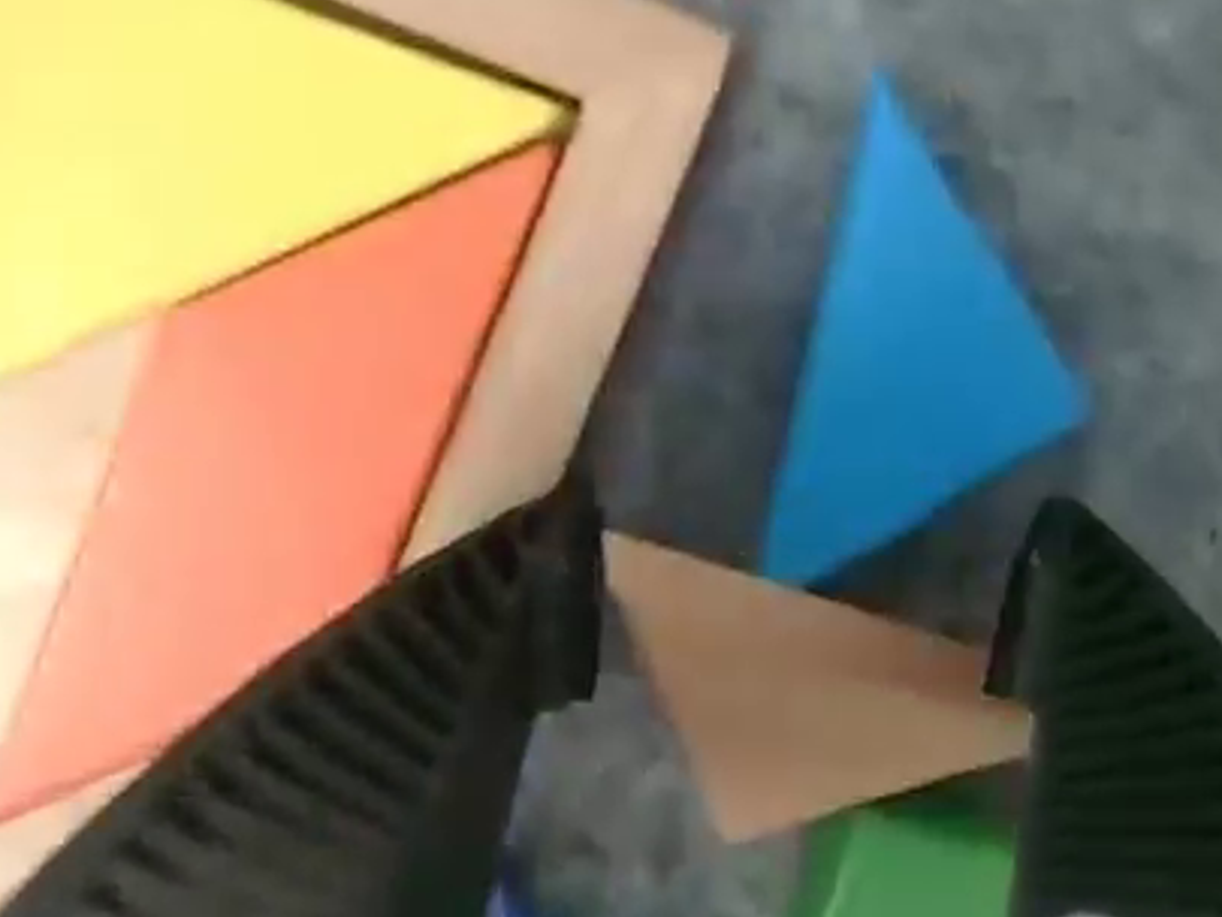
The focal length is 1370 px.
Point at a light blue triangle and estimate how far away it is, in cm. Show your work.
Position in the image: (912, 345)
Edges: (816, 324), (1082, 389)
Size in the image = √((1082 − 816)² + (389 − 324)²) = 274 px
True size ≈ 2.4 cm
Distance from the camera = focal length × true size / size in the image = 1370 × 2.4 / 274 = 12.0 cm
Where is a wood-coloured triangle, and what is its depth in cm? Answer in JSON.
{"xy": [810, 689], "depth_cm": 11.9}
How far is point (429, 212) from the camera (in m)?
0.112
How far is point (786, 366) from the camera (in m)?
0.126
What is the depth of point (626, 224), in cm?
11.4
